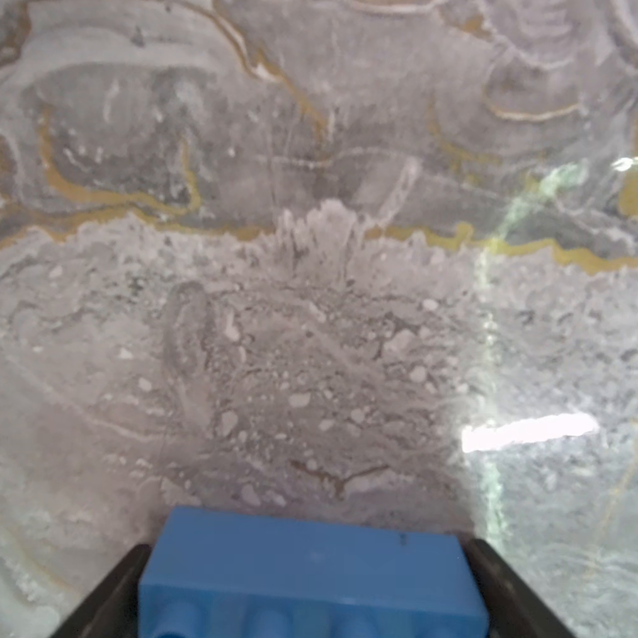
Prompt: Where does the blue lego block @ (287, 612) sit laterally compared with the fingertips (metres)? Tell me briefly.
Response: 0.004 metres left, more or less.

